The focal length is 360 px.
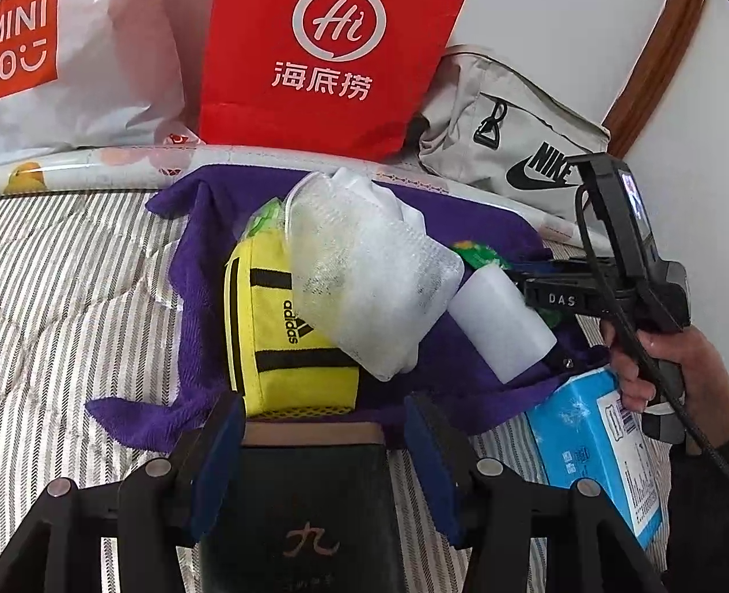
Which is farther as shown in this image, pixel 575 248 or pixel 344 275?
pixel 575 248

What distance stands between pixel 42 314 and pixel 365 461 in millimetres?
220

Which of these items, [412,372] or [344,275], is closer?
[344,275]

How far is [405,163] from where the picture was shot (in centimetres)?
43.4

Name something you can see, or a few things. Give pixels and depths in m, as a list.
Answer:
- yellow pouch (283,333): 0.174 m

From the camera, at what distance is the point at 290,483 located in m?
0.114

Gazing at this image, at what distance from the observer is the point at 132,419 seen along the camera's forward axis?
131 millimetres

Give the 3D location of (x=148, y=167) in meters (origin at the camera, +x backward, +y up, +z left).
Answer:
(-0.231, 0.106, 0.169)

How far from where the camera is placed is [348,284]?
0.178 metres

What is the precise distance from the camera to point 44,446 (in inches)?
4.69

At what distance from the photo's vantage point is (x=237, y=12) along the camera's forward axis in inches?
8.49

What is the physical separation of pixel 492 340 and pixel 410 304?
9.8cm

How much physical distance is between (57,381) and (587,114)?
0.841 metres

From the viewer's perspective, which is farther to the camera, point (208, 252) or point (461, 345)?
point (461, 345)

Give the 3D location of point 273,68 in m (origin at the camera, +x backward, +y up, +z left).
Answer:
(-0.271, 0.212, 0.078)

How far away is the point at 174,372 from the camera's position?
7.12 inches

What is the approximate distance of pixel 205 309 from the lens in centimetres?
17.0

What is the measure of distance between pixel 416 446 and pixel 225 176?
9.19 inches
